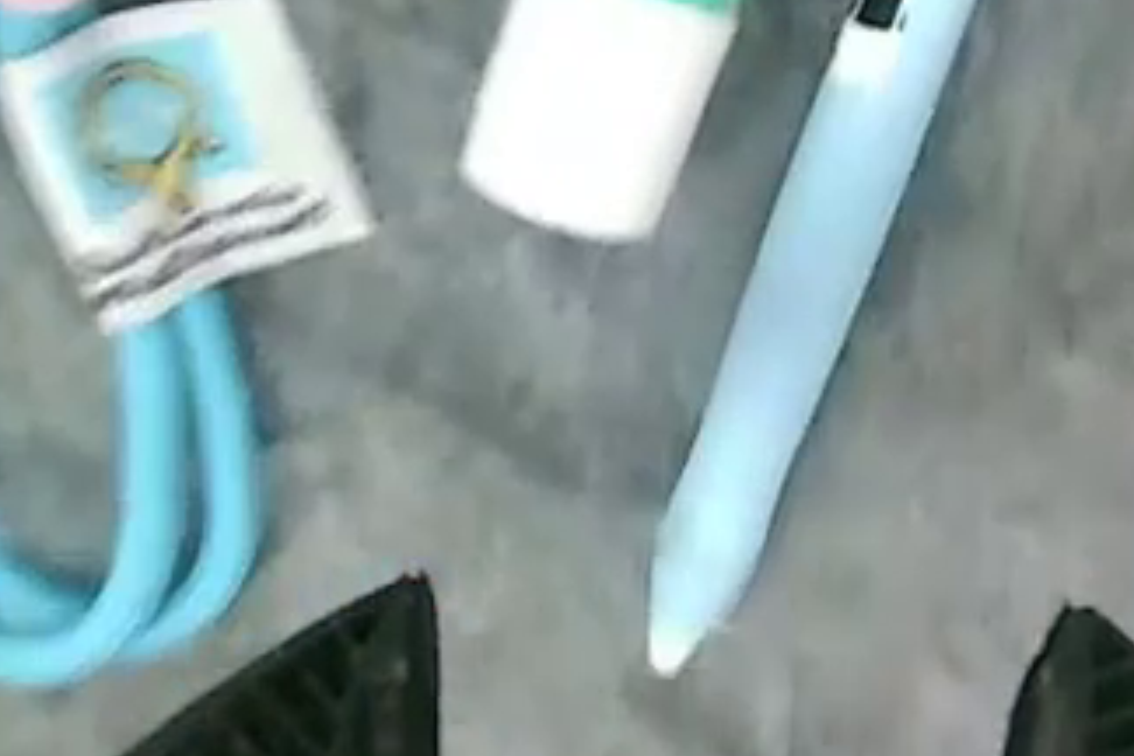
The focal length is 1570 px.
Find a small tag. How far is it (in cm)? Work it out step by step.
Position in the image: (173, 134)
Edges: (39, 204), (320, 95)
Span in pixels = sqrt((320 - 39)^2 + (204 - 95)^2) = 301 px
Actual span ≈ 3.1 cm
Distance = focal length * actual span / span in pixels = 1570 * 3.1 / 301 = 16.2 cm
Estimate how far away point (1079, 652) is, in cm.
12.2
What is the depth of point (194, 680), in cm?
18.6
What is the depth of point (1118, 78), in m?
0.158
